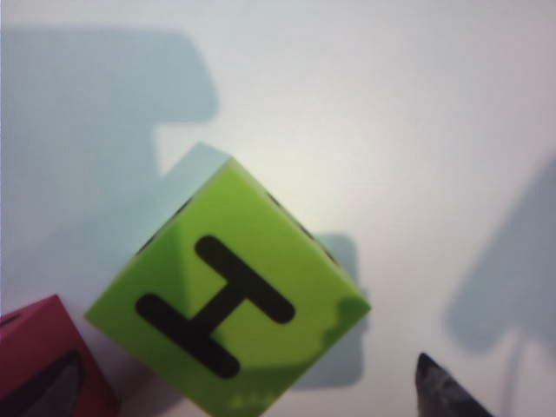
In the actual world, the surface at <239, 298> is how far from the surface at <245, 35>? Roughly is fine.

3 inches

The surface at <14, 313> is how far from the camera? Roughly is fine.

5 inches

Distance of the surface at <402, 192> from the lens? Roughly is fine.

6 inches

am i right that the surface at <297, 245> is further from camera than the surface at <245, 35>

nope

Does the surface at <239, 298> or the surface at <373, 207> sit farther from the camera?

the surface at <373, 207>

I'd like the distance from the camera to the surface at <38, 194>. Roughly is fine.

5 inches

